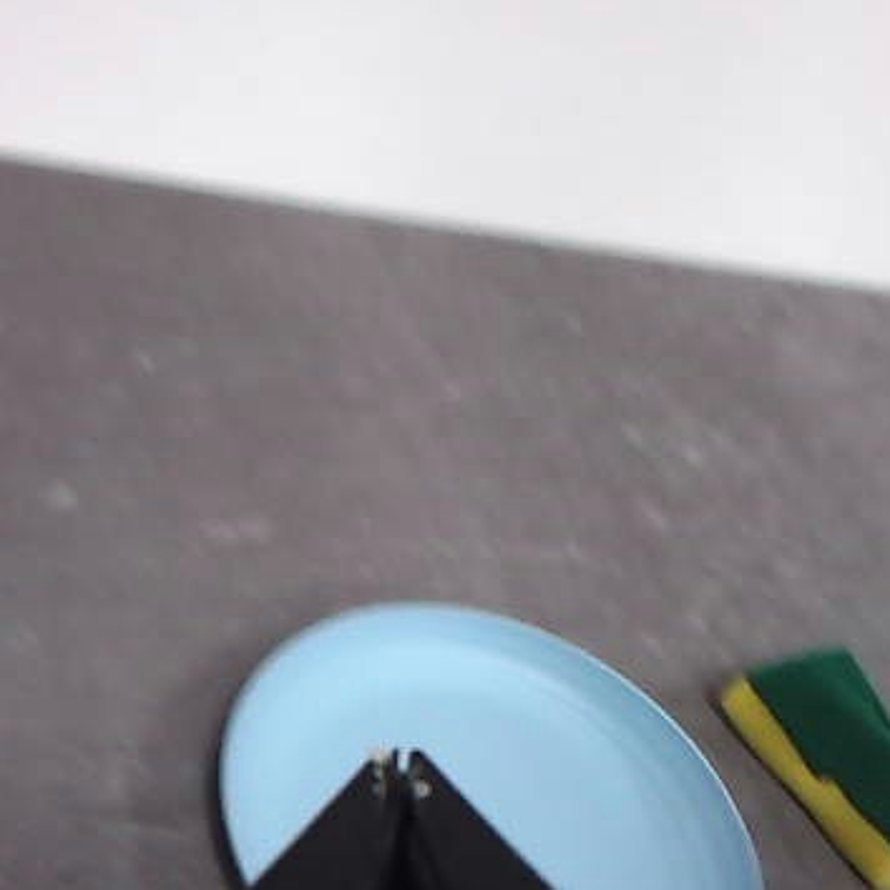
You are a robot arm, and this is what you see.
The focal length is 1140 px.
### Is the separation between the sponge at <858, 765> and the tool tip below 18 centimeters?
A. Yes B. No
B

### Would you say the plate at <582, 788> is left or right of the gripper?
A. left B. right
B

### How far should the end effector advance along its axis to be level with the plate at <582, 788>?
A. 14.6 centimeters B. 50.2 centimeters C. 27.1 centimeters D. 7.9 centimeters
C

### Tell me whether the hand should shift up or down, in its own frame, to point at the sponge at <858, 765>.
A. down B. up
A

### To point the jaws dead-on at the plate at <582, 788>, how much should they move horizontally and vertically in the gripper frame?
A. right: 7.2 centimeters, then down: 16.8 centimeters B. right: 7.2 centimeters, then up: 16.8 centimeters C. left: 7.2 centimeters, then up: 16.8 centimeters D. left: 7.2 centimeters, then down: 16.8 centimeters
A

